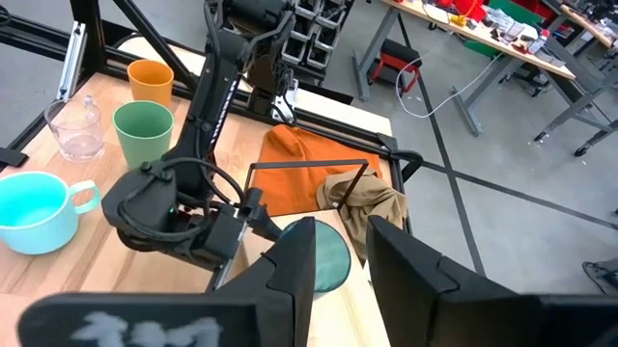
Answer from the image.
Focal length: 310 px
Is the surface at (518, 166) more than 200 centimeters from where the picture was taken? Yes
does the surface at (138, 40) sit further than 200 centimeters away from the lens No
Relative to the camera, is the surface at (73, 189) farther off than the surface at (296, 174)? No
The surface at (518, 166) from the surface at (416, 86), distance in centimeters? ~120.6 centimeters
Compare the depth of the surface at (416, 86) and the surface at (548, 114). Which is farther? The surface at (548, 114)
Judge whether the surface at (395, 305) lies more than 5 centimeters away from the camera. Yes
